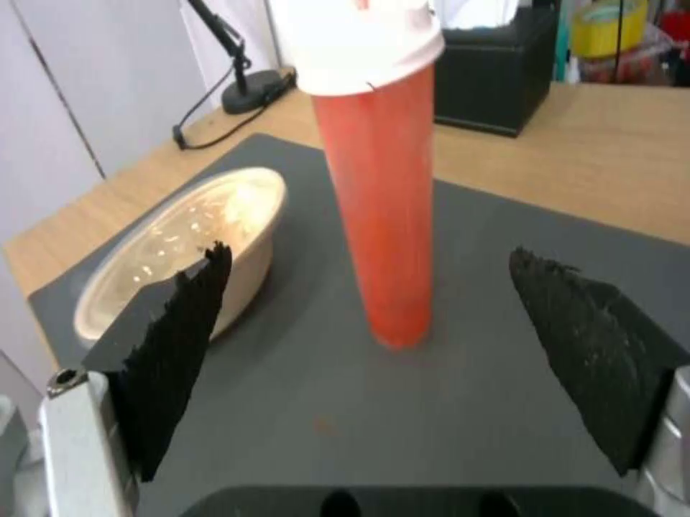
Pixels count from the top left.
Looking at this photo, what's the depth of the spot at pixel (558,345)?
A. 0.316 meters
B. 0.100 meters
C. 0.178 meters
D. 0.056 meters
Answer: B. 0.100 meters
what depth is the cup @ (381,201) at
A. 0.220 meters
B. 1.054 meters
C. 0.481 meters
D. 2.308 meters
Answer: A. 0.220 meters
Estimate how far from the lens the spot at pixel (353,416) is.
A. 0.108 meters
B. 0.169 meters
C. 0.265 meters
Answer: C. 0.265 meters
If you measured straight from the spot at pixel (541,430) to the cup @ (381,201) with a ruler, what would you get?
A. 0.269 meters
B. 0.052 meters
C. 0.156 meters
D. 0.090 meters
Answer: C. 0.156 meters
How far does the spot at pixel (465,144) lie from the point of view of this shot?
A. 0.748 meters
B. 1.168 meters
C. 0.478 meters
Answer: C. 0.478 meters
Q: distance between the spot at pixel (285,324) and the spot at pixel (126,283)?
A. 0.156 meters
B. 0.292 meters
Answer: A. 0.156 meters
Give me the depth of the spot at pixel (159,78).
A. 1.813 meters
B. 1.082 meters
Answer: B. 1.082 meters
